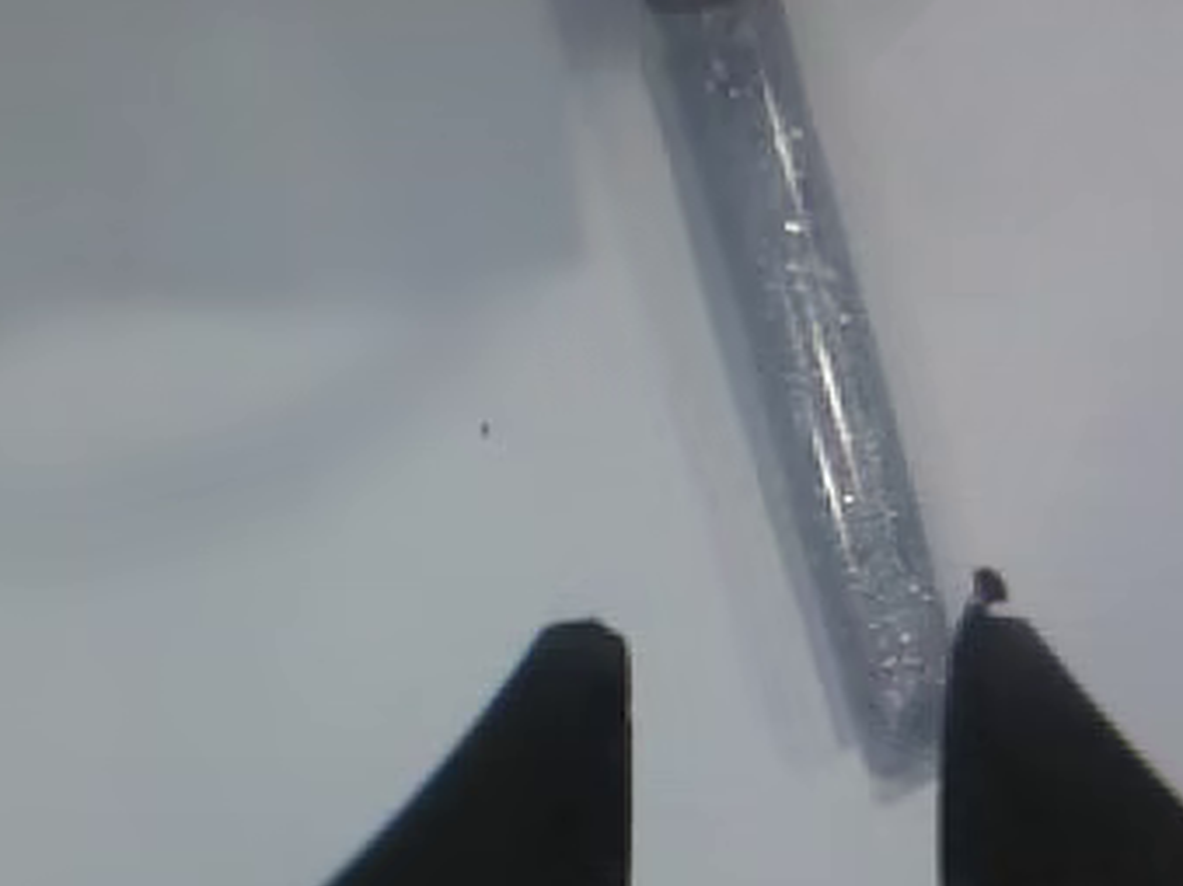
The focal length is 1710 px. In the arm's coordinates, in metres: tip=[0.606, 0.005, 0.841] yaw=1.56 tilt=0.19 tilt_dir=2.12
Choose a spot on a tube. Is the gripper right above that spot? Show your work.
Tube: pixel (748, 231)
Where the gripper would land: (675, 402)
Gap right in the image ≈ 0.008 m
Gap up in the image ≈ 0.019 m
Image right, in the arm's axes = (cos(yaw), sin(yaw)) = (cos(1.56), sin(1.56)) = (0.011, 1.000)
Image up, in the arm's axes = (-sin(yaw), cos(yaw)) = (-1.000, 0.011)
Move = gap right × image right + gap up × image up = 0.008 × (0.011, 1.000) + 0.019 × (-1.000, 0.011) = (-0.019, 0.008) m
Goal = tip + move = (0.606, 0.005) + (-0.019, 0.008) = (0.587, 0.013) m
Distance to move = √((-0.019)² + 0.008²) = 0.021 m
Lined up (within 0.02 m)? 0.021 ≥ 0.02, so no
